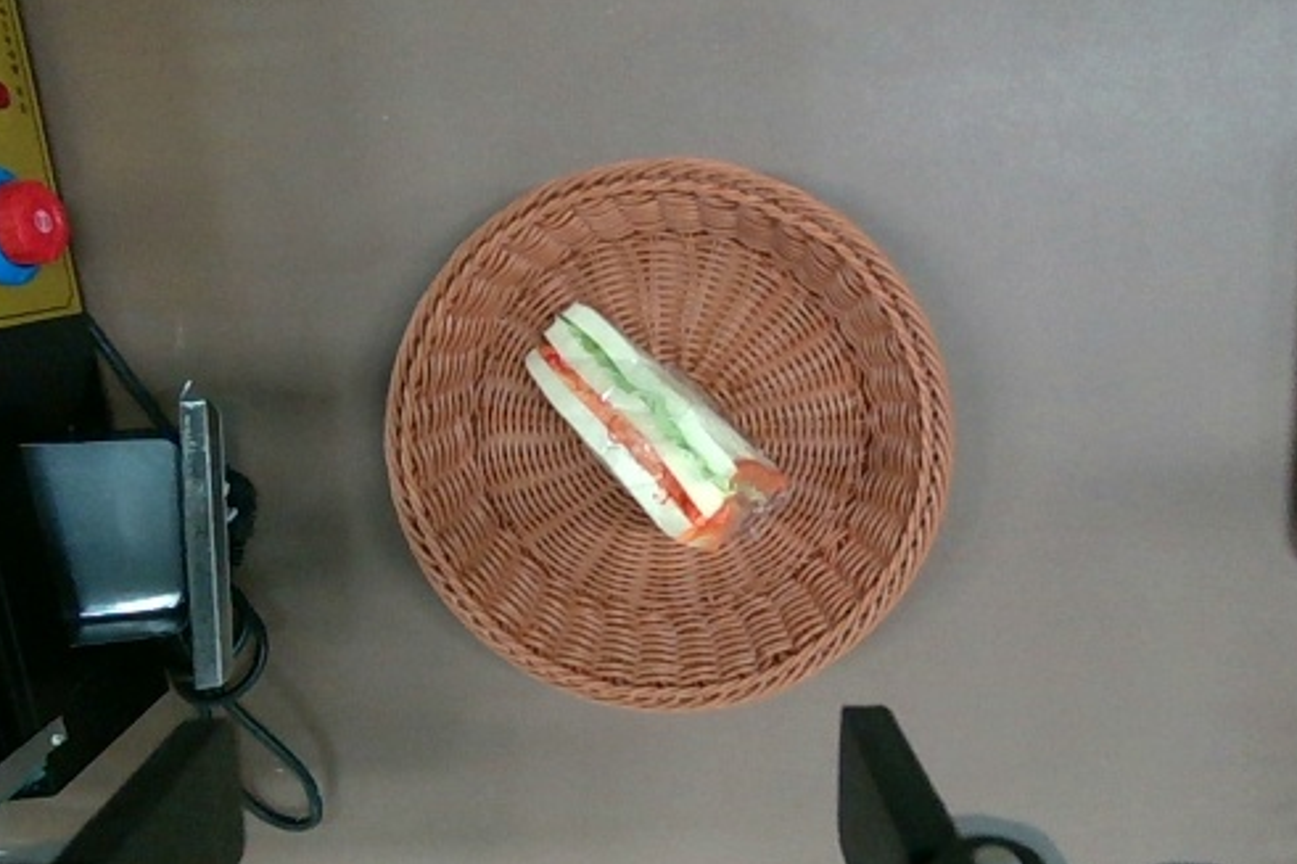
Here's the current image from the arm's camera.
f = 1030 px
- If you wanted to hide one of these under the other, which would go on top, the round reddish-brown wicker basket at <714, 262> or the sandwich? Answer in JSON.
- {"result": "the round reddish-brown wicker basket"}
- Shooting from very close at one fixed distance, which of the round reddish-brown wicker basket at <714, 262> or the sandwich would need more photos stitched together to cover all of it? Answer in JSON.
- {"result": "the round reddish-brown wicker basket"}
